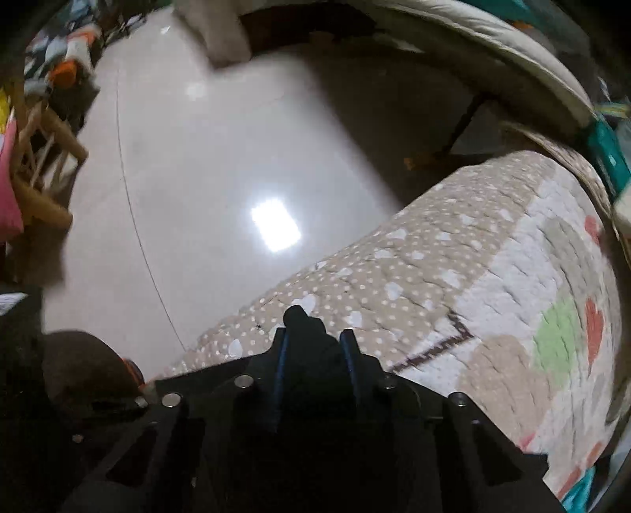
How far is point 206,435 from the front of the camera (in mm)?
54

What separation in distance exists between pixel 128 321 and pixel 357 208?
0.57 m

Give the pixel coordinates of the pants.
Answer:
(303, 319)

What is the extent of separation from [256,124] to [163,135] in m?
0.28

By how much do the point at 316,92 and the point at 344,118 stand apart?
0.14 meters

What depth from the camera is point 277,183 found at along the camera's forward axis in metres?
0.50

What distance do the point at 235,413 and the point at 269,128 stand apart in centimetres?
62.5

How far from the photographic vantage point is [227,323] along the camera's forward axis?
15.5 cm

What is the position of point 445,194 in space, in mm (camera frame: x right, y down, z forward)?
(124, -72, 193)

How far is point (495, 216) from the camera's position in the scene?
151 mm

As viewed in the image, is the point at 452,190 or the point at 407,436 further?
the point at 452,190

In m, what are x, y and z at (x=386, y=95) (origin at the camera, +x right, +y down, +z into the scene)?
(0.232, -0.551, 0.584)

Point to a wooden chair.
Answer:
[35, 165]

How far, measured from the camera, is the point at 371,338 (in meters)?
0.13

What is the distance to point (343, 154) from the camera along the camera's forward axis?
20.77 inches

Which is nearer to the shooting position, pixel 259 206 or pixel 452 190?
pixel 452 190

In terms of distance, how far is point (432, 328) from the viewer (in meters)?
0.12

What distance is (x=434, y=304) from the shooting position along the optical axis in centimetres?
12.9
